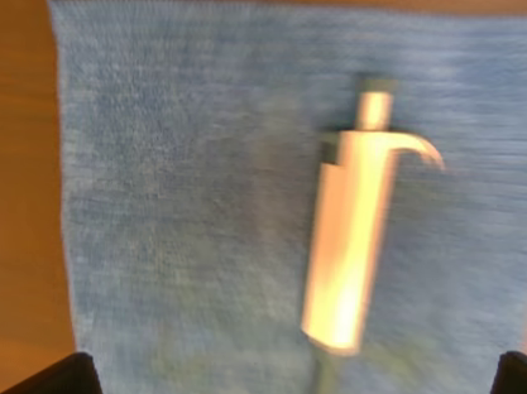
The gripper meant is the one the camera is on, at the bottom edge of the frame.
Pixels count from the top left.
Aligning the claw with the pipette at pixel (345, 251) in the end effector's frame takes 2.3cm to the right and 3.2cm down.
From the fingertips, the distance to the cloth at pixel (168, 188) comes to 16.4cm.
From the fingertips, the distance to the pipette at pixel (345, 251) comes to 12.3cm.
